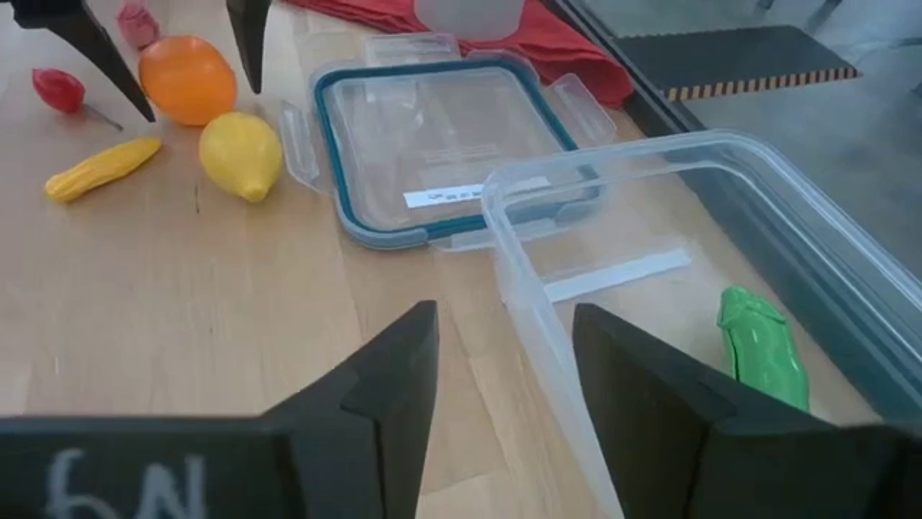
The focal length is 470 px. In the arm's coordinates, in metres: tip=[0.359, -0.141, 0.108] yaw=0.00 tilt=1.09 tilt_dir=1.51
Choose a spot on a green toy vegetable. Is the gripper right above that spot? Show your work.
Green toy vegetable: pixel (764, 361)
Going straight down, the gripper lands at: (453, 484)
Error right in the image ≈ 0.140 m
Error up in the image ≈ 0.048 m
Image right, in the arm's axes = (cos(yaw), sin(yaw)) = (cos(0.00), sin(0.00)) = (1.000, 0.000)
Image up, in the arm's axes = (-sin(yaw), cos(yaw)) = (0.000, 1.000)
Move = error right × image right + error up × image up = 0.140 × (1.000, 0.000) + 0.048 × (0.000, 1.000) = (0.140, 0.048) m
Goal = tip + move = (0.359, -0.141) + (0.140, 0.048) = (0.499, -0.093) m
Distance to move = √(0.140² + 0.048²) = 0.148 m
Lined up (within 0.02 m)? 0.148 ≥ 0.02, so no
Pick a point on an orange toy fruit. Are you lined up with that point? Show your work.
Orange toy fruit: pixel (183, 69)
Going straight down, the gripper lands at: (453, 484)
Error right in the image ≈ -0.170 m
Error up in the image ≈ 0.209 m
Image right, in the arm's axes = (cos(yaw), sin(yaw)) = (cos(0.00), sin(0.00)) = (1.000, 0.000)
Image up, in the arm's axes = (-sin(yaw), cos(yaw)) = (0.000, 1.000)
Move = error right × image right + error up × image up = -0.170 × (1.000, 0.000) + 0.209 × (0.000, 1.000) = (-0.170, 0.209) m
Goal = tip + move = (0.359, -0.141) + (-0.170, 0.209) = (0.189, 0.068) m
Distance to move = √((-0.170)² + 0.209²) = 0.269 m
Lined up (within 0.02 m)? 0.269 ≥ 0.02, so no
